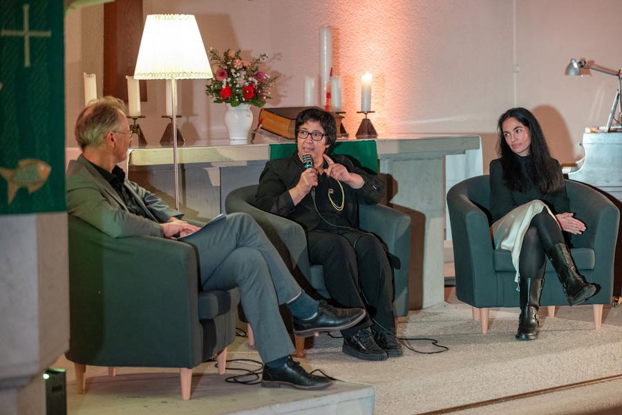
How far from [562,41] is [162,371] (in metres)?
7.57

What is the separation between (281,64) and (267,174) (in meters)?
3.39

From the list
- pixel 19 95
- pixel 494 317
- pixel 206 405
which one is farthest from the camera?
pixel 494 317

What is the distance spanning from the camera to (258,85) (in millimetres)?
7268

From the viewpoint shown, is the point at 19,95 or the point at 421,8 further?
the point at 421,8

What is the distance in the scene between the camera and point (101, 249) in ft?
16.0

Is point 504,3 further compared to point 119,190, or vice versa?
point 504,3

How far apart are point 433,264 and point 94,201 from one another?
3.07 meters

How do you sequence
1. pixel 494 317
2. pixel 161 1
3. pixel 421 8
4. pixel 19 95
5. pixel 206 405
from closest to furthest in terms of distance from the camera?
pixel 19 95 < pixel 206 405 < pixel 494 317 < pixel 161 1 < pixel 421 8

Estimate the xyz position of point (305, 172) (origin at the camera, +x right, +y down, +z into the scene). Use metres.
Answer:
(-0.02, -0.15, 6.17)

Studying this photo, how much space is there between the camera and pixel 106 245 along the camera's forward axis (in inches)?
192

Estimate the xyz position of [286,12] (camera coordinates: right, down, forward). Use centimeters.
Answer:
(-17, -136, 982)

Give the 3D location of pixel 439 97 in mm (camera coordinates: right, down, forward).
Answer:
(1045, -899, 11535)

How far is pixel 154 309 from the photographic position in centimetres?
489

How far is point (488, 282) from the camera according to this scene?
6605mm

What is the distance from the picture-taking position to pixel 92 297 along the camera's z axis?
16.2ft

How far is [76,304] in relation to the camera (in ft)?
16.3

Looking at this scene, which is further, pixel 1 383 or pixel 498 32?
pixel 498 32

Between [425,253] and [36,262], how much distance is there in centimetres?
451

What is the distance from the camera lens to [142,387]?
207 inches

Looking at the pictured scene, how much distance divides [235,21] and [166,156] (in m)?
2.92

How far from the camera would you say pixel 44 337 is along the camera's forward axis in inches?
132

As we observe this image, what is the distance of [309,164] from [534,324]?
1271mm
